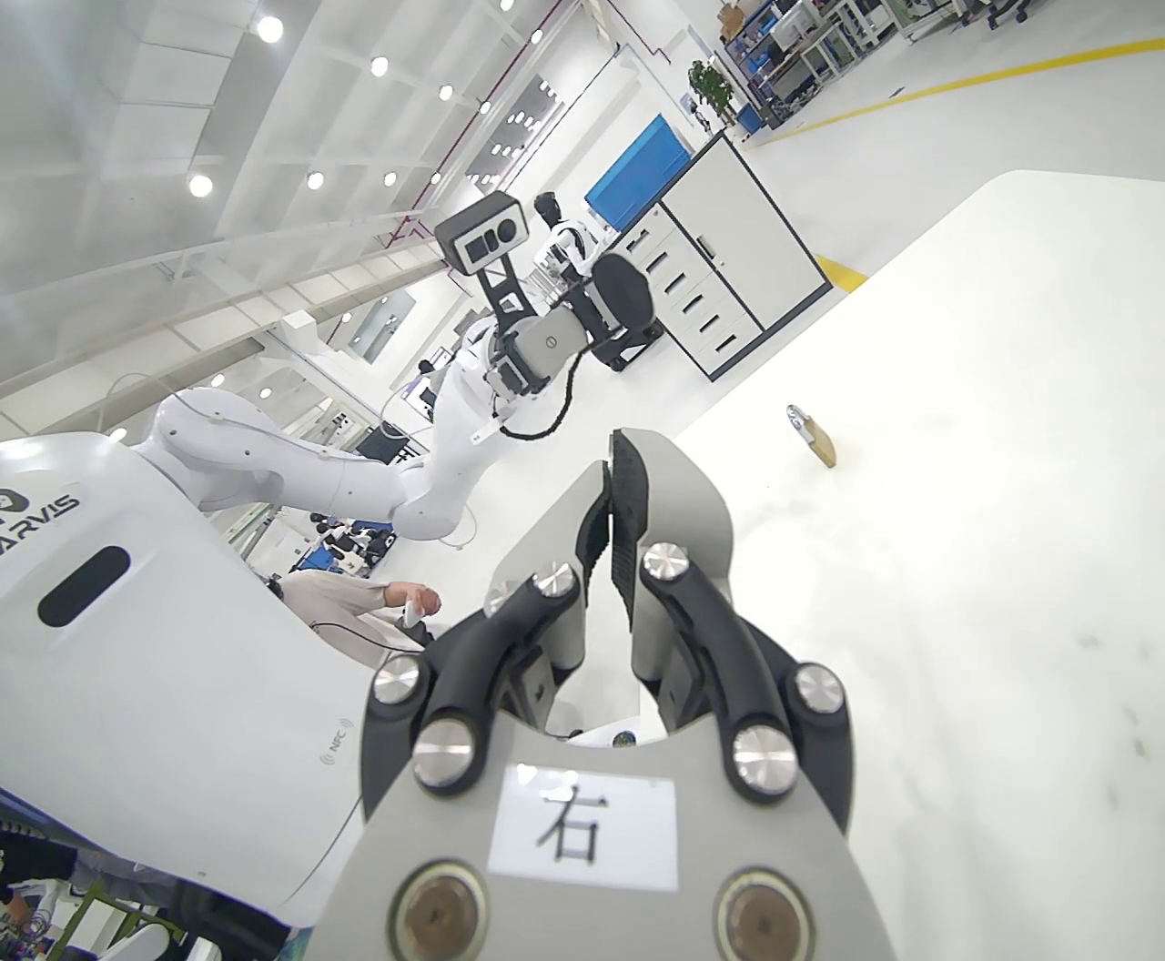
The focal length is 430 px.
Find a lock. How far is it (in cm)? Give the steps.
Pixel: (811, 434)
Opposite edges: (788, 406), (836, 461)
Apparent size = √((836 − 788)² + (461 − 406)²) = 73 px
True size ≈ 6.6 cm
Distance = focal length × true size / apparent size = 430 × 6.6 / 73 = 38.9 cm
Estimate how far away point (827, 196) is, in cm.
309.5
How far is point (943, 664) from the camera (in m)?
0.23
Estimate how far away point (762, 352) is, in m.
2.31
